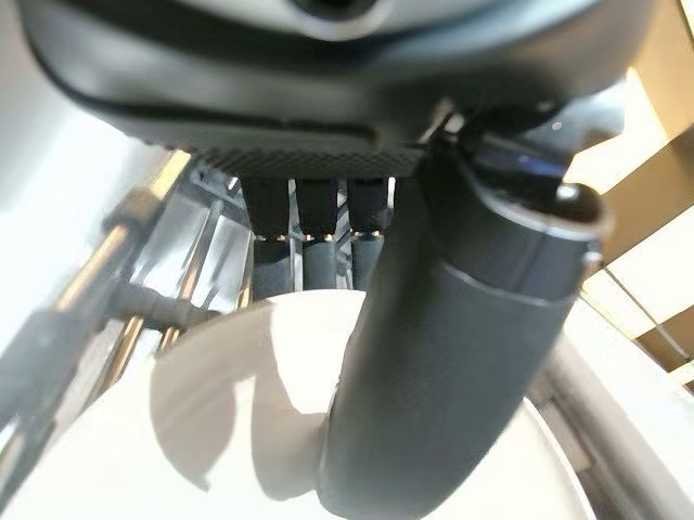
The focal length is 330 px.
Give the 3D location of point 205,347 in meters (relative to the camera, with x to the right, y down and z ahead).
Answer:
(-0.049, 0.024, 0.109)

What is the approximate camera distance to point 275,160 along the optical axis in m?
0.07

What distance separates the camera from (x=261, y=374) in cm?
12.2

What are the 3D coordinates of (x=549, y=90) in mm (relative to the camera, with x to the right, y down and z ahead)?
(27, -25, 45)

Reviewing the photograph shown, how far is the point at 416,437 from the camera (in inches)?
2.52

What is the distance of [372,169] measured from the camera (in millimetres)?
73

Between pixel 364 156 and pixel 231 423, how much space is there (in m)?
0.11

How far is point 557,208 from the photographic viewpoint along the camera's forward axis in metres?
0.05

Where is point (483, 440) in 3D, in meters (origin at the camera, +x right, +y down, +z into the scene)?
(0.024, 0.032, 0.063)

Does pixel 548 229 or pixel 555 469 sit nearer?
pixel 548 229

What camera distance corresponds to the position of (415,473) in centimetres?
7.0

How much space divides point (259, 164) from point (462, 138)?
0.142ft

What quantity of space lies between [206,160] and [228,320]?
0.190ft

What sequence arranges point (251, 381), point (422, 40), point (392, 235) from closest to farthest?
point (422, 40) < point (392, 235) < point (251, 381)

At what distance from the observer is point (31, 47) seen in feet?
0.14

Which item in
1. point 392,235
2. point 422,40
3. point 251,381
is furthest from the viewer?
point 251,381

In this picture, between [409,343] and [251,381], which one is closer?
[409,343]

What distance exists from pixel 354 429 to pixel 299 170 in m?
0.06

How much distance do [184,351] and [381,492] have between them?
71 millimetres

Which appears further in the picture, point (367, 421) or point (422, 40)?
point (367, 421)

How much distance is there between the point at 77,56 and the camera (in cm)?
4.2

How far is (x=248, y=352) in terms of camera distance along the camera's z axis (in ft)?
0.39

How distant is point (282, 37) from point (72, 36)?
0.084 feet
